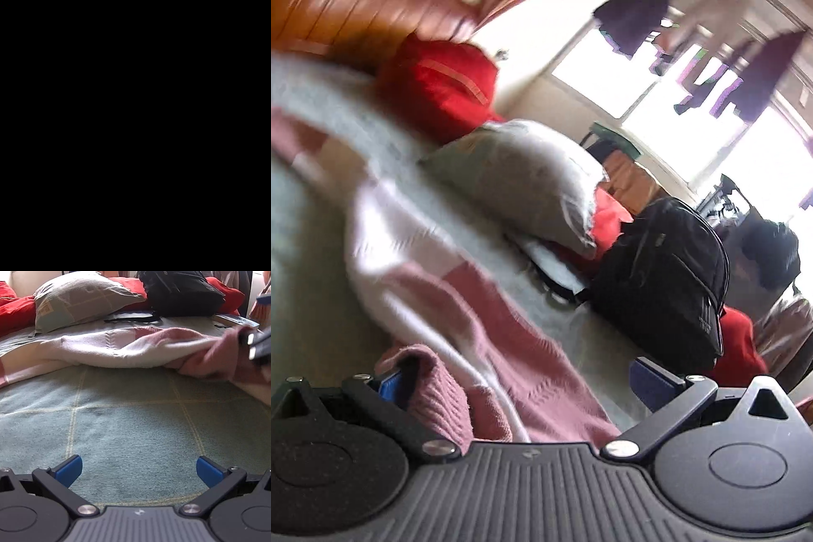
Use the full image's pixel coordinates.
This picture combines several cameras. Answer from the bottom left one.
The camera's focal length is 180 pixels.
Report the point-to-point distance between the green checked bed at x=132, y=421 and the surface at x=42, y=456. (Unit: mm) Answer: 125
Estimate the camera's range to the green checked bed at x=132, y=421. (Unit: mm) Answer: 235
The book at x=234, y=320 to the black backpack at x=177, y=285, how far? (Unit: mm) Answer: 380
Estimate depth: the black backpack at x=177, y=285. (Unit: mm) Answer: 563
